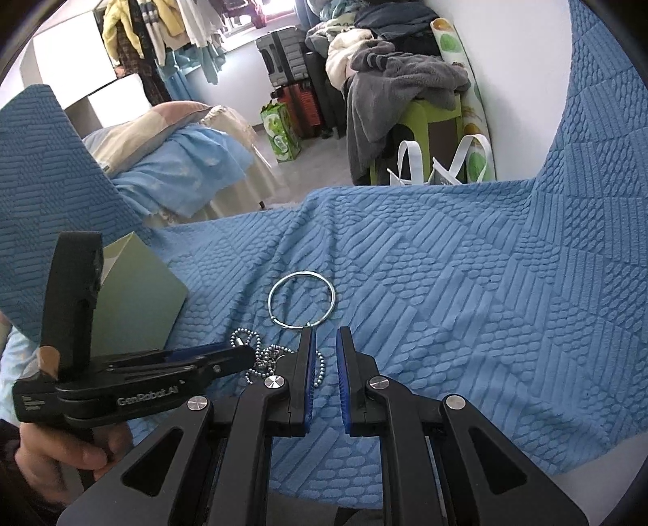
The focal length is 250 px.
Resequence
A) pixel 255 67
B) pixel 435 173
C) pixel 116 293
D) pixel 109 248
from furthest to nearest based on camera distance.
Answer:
pixel 255 67 → pixel 435 173 → pixel 109 248 → pixel 116 293

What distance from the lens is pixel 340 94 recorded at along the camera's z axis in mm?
1173

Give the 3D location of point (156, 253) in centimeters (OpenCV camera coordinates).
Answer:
(-31.2, -2.9, 39.3)

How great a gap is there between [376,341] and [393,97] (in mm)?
551

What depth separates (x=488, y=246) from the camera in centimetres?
22.5

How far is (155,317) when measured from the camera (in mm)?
231

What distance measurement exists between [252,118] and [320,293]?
2.349 m

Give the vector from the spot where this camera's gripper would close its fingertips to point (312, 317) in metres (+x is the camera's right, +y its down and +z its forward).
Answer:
(-0.010, 0.007, 0.092)

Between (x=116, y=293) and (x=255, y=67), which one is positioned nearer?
(x=116, y=293)

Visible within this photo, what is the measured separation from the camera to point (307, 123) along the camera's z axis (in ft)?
4.827

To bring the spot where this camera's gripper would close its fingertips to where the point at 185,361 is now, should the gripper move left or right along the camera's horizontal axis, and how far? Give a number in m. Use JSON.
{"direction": "left", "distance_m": 0.079}

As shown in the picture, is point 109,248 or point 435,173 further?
point 435,173

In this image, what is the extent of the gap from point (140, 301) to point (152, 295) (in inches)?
0.74

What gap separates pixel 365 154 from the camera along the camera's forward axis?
73.4cm

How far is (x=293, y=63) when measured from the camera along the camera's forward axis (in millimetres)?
1120

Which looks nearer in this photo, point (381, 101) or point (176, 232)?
point (176, 232)

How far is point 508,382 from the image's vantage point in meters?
0.139

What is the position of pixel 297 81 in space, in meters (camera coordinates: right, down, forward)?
(-0.155, -1.177, 1.231)

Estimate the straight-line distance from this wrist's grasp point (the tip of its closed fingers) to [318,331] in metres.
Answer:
0.084

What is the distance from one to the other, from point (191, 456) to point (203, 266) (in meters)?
0.307

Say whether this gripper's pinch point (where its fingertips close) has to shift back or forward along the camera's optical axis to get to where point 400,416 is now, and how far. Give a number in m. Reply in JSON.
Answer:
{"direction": "back", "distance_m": 0.069}

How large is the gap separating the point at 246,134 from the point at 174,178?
359 mm

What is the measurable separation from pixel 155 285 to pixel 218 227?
0.159 m

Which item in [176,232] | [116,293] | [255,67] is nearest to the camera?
[116,293]

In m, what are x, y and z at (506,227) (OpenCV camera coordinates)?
(0.218, -0.049, 0.231)

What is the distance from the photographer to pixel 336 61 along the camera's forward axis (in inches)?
32.55

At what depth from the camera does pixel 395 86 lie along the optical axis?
44.4 centimetres
